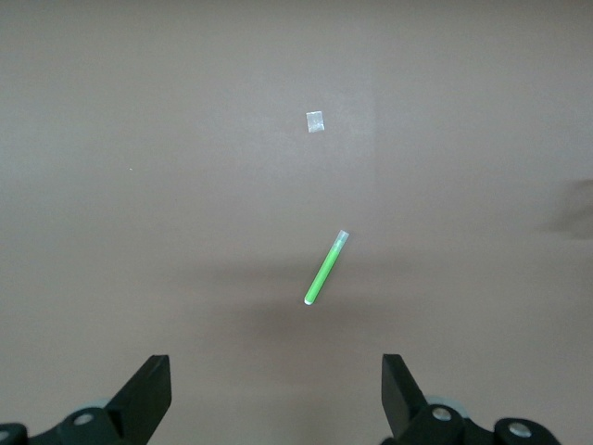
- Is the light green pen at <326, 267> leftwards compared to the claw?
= nope
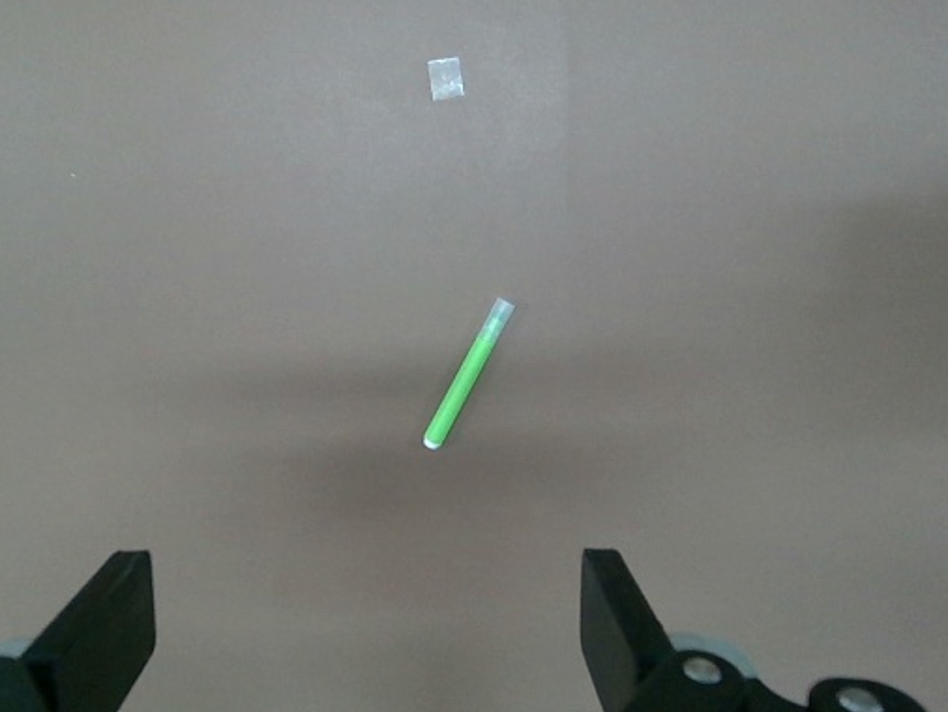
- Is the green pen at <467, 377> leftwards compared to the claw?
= nope
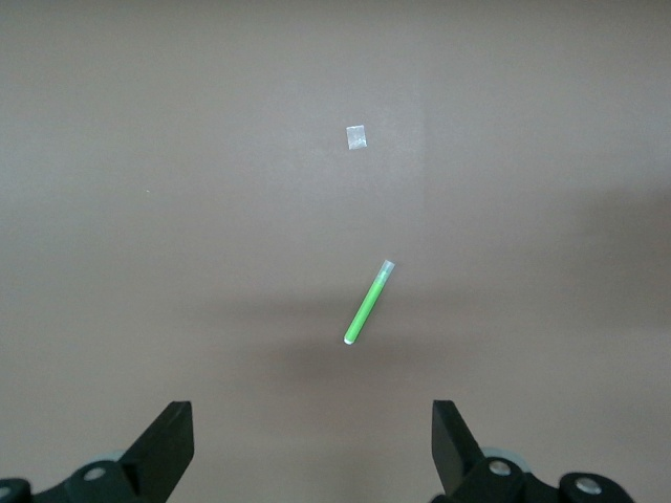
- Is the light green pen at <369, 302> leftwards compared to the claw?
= nope
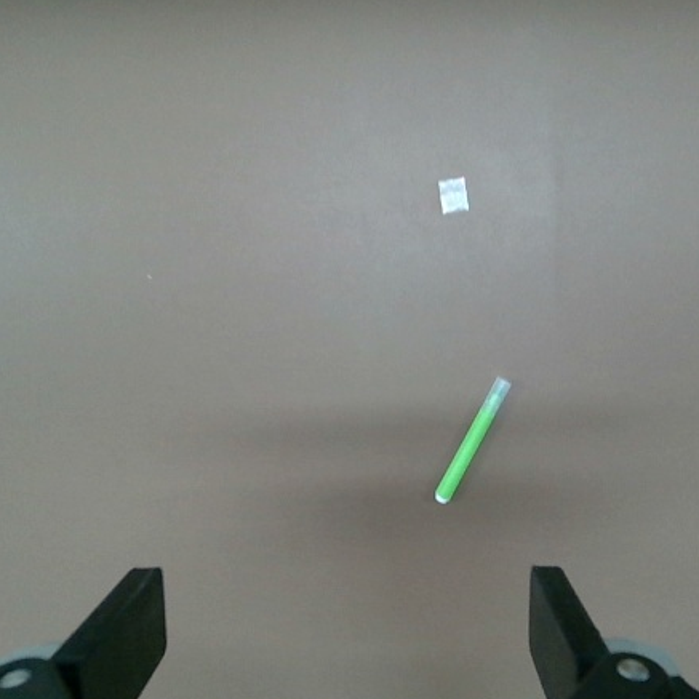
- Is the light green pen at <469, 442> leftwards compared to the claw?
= nope
